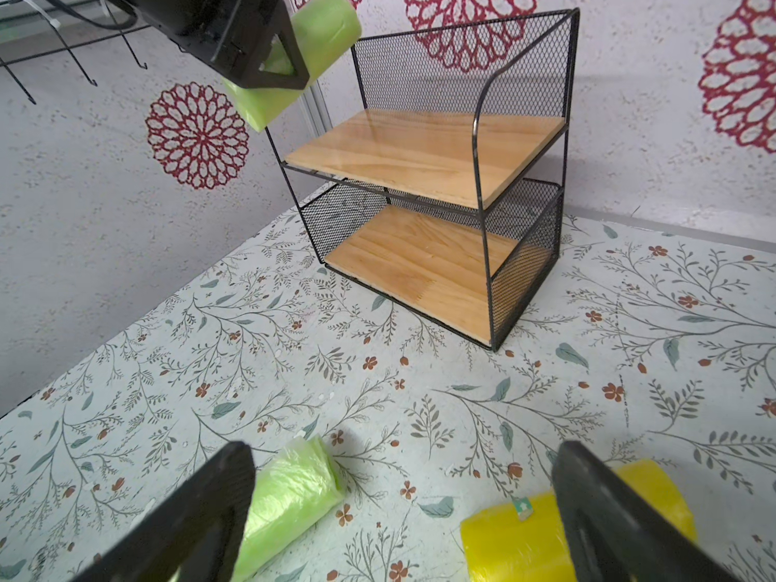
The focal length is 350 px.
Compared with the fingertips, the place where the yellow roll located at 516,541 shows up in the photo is lower.
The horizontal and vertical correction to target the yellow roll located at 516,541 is 3 inches right and 6 inches down.
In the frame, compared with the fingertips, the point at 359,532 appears lower.
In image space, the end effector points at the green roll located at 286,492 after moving down.
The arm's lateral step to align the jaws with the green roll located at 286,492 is 4 inches left.
